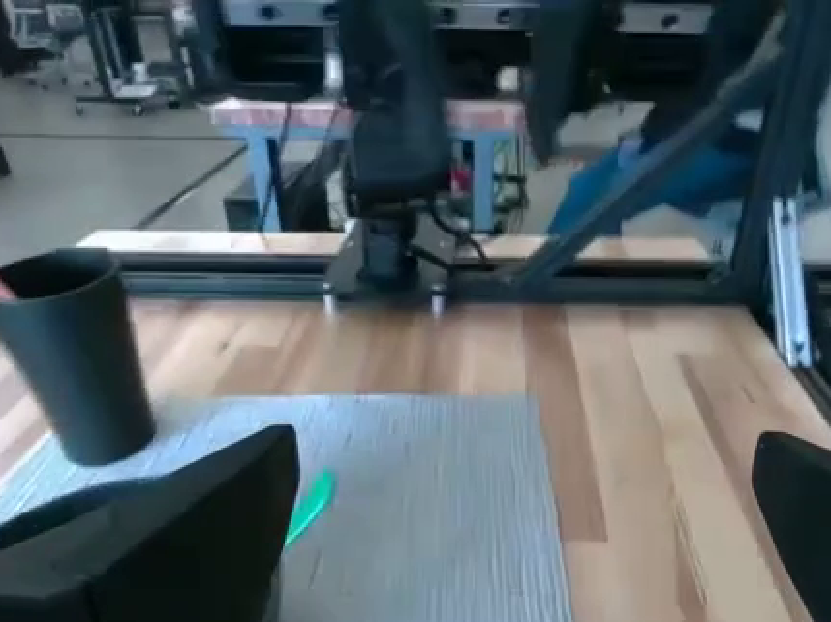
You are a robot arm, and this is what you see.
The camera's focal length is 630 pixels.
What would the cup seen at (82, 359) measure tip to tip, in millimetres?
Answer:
~144 mm
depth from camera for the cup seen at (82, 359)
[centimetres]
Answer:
~38.6 cm
